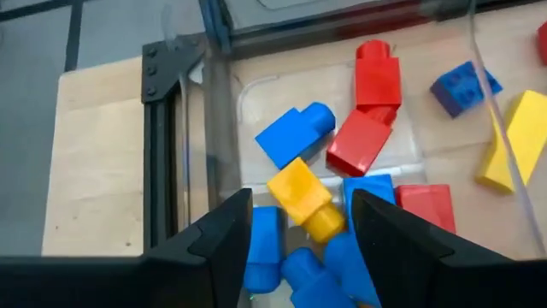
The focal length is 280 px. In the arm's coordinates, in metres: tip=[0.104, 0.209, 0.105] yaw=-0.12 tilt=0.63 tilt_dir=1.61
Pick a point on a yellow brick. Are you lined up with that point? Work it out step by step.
Yellow brick: pixel (297, 188)
Going straight down, the gripper lands at: (305, 217)
Error right in the picture ~ -0.005 m
Error up in the picture ~ 0.019 m
Picture right, in the arm's axes = (cos(yaw), sin(yaw)) = (cos(-0.12), sin(-0.12)) = (0.993, -0.120)
Picture up, in the arm's axes = (-sin(yaw), cos(yaw)) = (0.120, 0.993)
Move = error right * picture right + error up * picture up = -0.005 * (0.993, -0.120) + 0.019 * (0.120, 0.993) = (-0.003, 0.019) m
Target = tip + move = (0.104, 0.209) + (-0.003, 0.019) = (0.101, 0.228) m
Distance to move = sqrt((-0.003)**2 + 0.019**2) = 0.019 m
Lined up (within 0.02 m)? 0.019 < 0.02, so yes
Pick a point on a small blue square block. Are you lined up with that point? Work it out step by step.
Small blue square block: pixel (456, 91)
Going straight down, the gripper lands at: (305, 217)
Error right in the picture ~ 0.116 m
Error up in the picture ~ 0.092 m
Picture right, in the arm's axes = (cos(yaw), sin(yaw)) = (cos(-0.12), sin(-0.12)) = (0.993, -0.120)
Picture up, in the arm's axes = (-sin(yaw), cos(yaw)) = (0.120, 0.993)
Move = error right * picture right + error up * picture up = 0.116 * (0.993, -0.120) + 0.092 * (0.120, 0.993) = (0.126, 0.077) m
Target = tip + move = (0.104, 0.209) + (0.126, 0.077) = (0.230, 0.286) m
Distance to move = sqrt(0.126**2 + 0.077**2) = 0.148 m
Lined up (within 0.02 m)? 0.148 >= 0.02, so no
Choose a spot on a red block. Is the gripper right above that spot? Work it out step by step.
Red block: pixel (354, 150)
Going straight down, the gripper lands at: (305, 217)
Error right in the picture ~ 0.035 m
Error up in the picture ~ 0.044 m
Picture right, in the arm's axes = (cos(yaw), sin(yaw)) = (cos(-0.12), sin(-0.12)) = (0.993, -0.120)
Picture up, in the arm's axes = (-sin(yaw), cos(yaw)) = (0.120, 0.993)
Move = error right * picture right + error up * picture up = 0.035 * (0.993, -0.120) + 0.044 * (0.120, 0.993) = (0.040, 0.039) m
Target = tip + move = (0.104, 0.209) + (0.040, 0.039) = (0.144, 0.248) m
Distance to move = sqrt(0.040**2 + 0.039**2) = 0.056 m
Lined up (within 0.02 m)? 0.056 >= 0.02, so no
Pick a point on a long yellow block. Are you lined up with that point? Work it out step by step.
Long yellow block: pixel (526, 114)
Going straight down, the gripper lands at: (305, 217)
Error right in the picture ~ 0.162 m
Error up in the picture ~ 0.071 m
Picture right, in the arm's axes = (cos(yaw), sin(yaw)) = (cos(-0.12), sin(-0.12)) = (0.993, -0.120)
Picture up, in the arm's axes = (-sin(yaw), cos(yaw)) = (0.120, 0.993)
Move = error right * picture right + error up * picture up = 0.162 * (0.993, -0.120) + 0.071 * (0.120, 0.993) = (0.169, 0.051) m
Target = tip + move = (0.104, 0.209) + (0.169, 0.051) = (0.273, 0.260) m
Distance to move = sqrt(0.169**2 + 0.051**2) = 0.177 m
Lined up (within 0.02 m)? 0.177 >= 0.02, so no
